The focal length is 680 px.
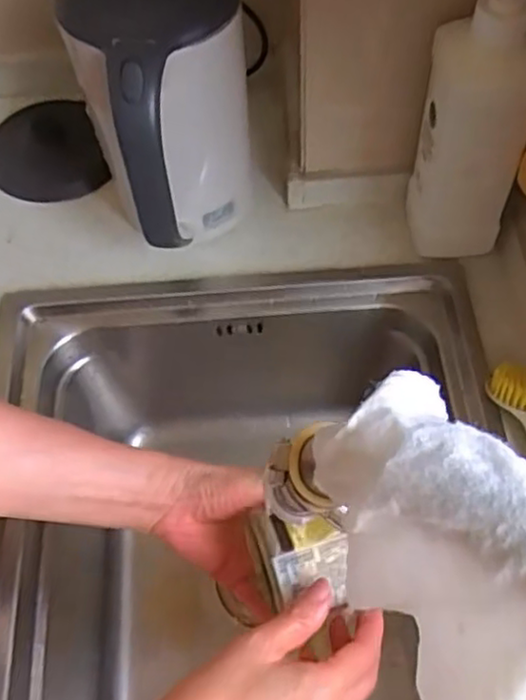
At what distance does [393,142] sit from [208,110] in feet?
0.642

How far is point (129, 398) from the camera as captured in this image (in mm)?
727

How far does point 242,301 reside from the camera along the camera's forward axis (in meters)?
0.650

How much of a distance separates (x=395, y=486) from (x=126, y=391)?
56.3 centimetres

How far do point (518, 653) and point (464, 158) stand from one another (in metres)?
0.486

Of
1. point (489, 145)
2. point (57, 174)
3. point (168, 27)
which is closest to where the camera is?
point (168, 27)

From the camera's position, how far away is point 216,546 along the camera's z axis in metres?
0.474

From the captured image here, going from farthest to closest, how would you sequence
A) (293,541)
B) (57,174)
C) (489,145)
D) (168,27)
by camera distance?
(57,174), (489,145), (168,27), (293,541)

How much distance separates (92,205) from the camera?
2.299ft

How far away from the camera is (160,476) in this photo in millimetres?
457

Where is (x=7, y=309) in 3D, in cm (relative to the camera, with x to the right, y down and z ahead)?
(-23.0, -3.6, 64.9)

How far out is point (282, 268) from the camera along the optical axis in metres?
0.673

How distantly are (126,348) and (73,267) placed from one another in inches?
3.74

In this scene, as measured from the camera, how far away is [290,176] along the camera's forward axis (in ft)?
2.194

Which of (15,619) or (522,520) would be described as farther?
(15,619)

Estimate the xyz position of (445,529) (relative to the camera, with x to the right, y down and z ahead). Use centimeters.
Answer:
(4.7, 4.6, 17.0)

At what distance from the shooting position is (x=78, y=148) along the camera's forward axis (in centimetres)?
71.3

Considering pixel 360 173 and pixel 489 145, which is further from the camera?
pixel 360 173

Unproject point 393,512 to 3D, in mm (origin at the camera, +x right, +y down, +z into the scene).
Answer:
(36, 45, 183)

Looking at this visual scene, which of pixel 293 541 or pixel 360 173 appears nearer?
pixel 293 541

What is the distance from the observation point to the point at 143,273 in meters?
0.666

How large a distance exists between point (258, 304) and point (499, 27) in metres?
0.307

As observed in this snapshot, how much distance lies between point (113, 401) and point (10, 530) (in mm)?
202
